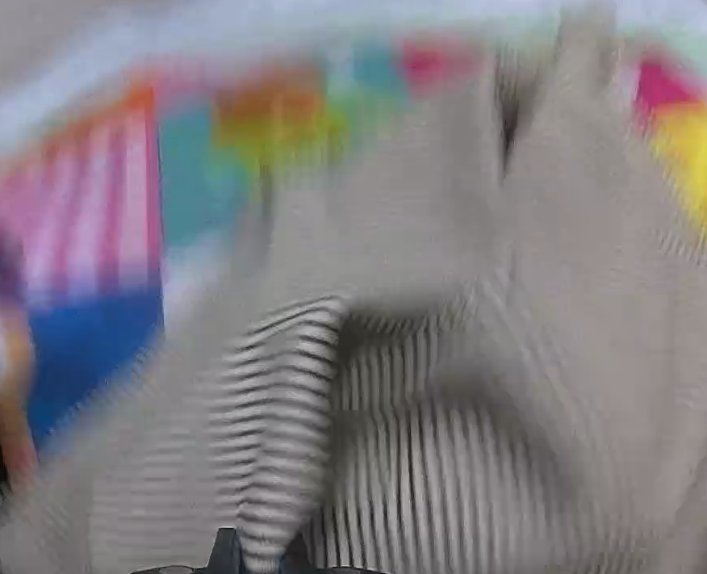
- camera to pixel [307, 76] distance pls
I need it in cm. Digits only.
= 42.0
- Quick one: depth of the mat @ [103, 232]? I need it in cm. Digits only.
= 33.0
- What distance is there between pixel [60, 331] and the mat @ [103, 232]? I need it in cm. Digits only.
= 7.3
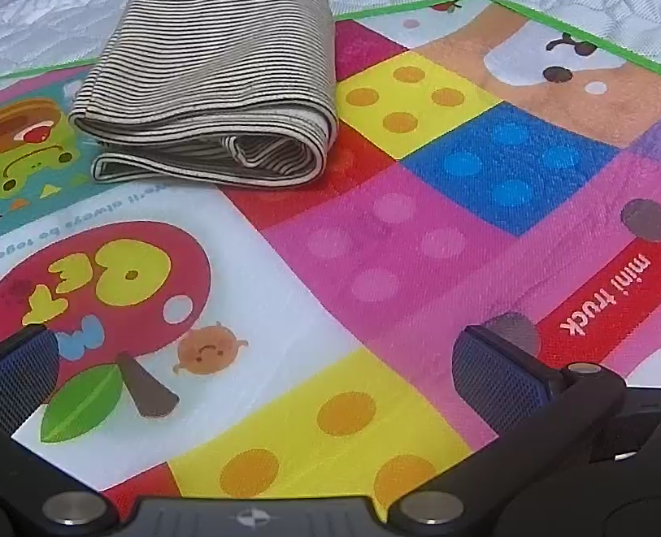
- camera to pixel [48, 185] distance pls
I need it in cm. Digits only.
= 37.3
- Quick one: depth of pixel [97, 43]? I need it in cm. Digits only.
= 55.2
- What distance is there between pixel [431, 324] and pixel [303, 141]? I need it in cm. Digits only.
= 11.0
